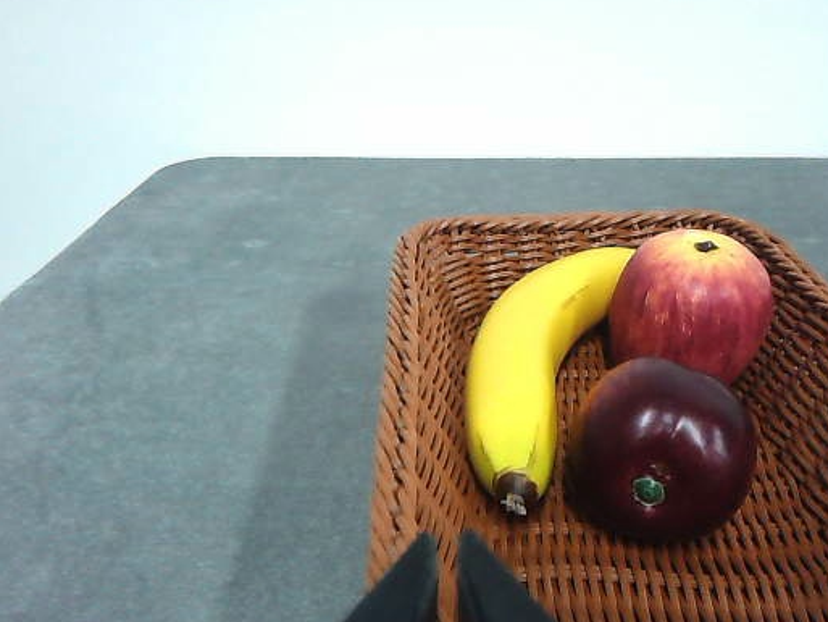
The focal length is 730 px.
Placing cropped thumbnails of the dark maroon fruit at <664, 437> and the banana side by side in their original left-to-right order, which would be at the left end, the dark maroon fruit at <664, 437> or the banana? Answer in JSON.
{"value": "the banana"}
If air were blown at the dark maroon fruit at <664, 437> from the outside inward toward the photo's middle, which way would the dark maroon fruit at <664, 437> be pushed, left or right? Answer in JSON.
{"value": "left"}
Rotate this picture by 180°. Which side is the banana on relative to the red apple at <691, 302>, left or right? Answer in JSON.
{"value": "right"}
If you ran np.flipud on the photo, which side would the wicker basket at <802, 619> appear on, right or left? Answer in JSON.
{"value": "right"}
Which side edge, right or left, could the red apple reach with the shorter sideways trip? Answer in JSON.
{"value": "right"}
